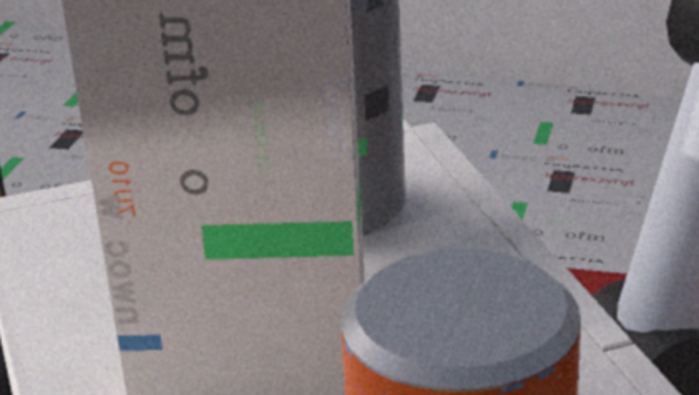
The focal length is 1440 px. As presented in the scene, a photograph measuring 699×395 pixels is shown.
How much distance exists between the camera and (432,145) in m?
0.739

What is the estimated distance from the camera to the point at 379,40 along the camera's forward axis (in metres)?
0.617

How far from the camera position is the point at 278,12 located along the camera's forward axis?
477 mm

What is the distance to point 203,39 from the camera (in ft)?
1.583

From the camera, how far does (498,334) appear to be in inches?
14.87

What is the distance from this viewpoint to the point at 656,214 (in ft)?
2.514

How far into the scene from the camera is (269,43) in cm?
48.3

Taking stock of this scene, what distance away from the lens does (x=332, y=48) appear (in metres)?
0.483

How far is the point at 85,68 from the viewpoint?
0.489 meters
